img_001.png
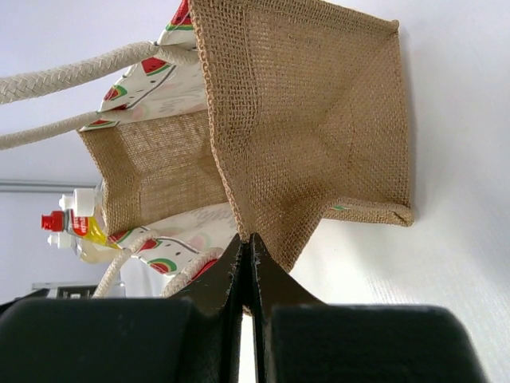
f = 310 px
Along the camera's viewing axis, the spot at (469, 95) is 19.0 centimeters out.
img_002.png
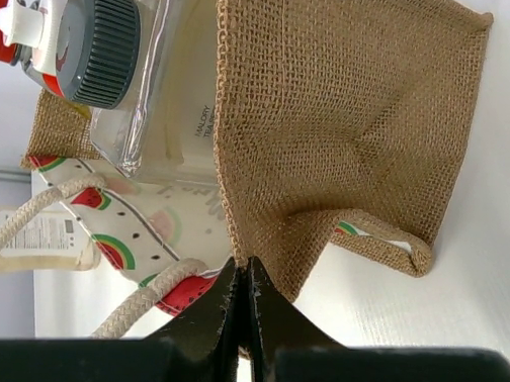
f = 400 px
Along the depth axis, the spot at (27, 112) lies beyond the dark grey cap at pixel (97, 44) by 64.4 centimeters.
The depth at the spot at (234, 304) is 9.8 centimeters.
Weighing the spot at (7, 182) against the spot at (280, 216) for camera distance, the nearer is the spot at (280, 216).
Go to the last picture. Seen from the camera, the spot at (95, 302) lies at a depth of 54.8 centimeters.
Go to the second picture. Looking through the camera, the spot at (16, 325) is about 87.3 centimeters away.
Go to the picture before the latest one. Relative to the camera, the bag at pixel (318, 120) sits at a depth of 19.1 centimeters.
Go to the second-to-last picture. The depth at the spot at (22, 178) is 90.5 centimeters.
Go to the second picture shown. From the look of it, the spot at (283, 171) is 15.0 centimeters from the camera.
